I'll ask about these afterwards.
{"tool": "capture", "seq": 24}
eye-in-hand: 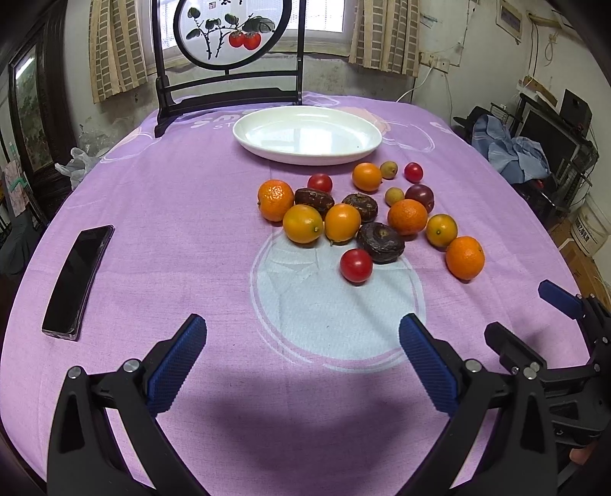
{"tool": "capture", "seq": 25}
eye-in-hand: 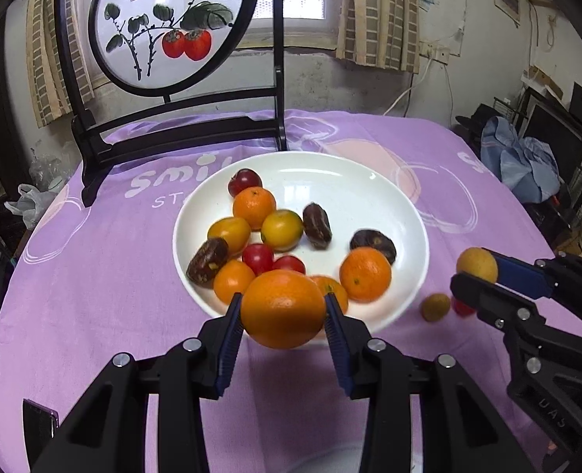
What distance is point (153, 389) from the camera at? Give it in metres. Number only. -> 0.061
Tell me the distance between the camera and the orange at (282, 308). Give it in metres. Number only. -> 0.093
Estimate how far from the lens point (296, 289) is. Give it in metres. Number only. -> 0.097
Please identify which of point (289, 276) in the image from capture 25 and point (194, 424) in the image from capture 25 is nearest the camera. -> point (194, 424) in the image from capture 25
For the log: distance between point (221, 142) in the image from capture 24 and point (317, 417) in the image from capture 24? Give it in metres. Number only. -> 0.425
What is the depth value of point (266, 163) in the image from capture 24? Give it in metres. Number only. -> 0.326
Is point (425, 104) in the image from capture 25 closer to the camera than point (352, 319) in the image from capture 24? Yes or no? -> No.
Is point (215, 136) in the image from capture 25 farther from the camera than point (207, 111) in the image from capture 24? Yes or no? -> No.
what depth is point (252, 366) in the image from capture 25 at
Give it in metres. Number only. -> 0.167
